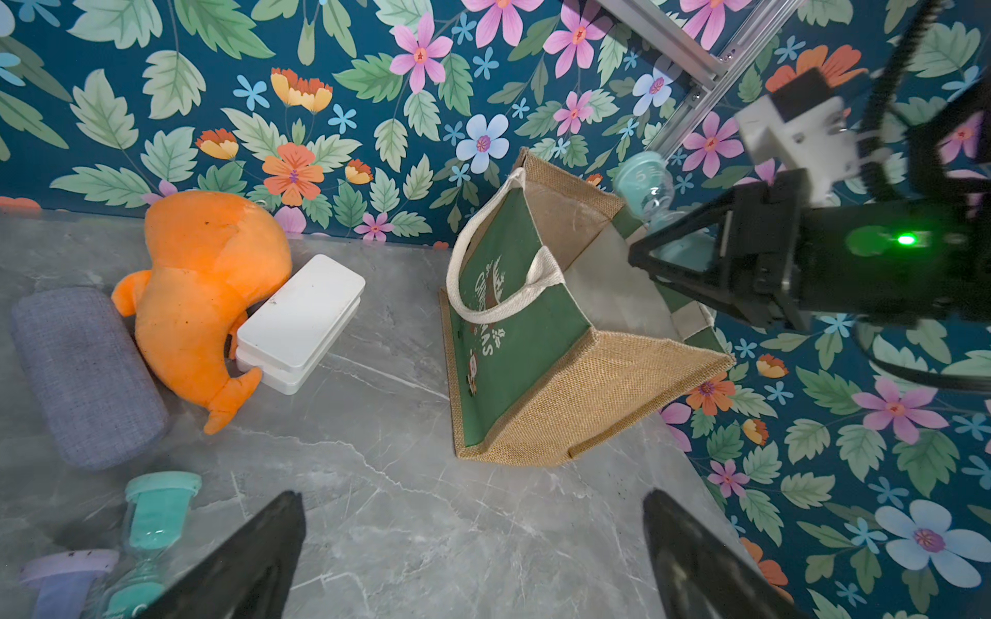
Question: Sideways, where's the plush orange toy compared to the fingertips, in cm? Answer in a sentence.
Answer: In the left-right direction, the plush orange toy is displaced from the claw by 24.6 cm left.

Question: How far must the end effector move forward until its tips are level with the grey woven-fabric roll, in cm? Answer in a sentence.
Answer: The axial distance from the jaws to the grey woven-fabric roll is 15.0 cm.

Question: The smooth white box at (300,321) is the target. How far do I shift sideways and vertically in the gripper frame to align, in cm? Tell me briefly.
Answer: The gripper should go 18.0 cm left and 8.0 cm down.

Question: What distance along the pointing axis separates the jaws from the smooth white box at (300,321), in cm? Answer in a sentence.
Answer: To be level with the smooth white box, the gripper must still advance 24.6 cm.

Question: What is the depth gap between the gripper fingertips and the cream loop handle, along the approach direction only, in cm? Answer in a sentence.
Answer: The remaining forward travel before the fingers are even with the cream loop handle is 21.5 cm.

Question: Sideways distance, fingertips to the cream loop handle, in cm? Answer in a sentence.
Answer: Centering the tool tip on the cream loop handle calls for a sideways translation of 2.7 cm right.

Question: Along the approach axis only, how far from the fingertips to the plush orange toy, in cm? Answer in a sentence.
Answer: The forward distance from the fingertips along the approach axis to the plush orange toy is 21.9 cm.

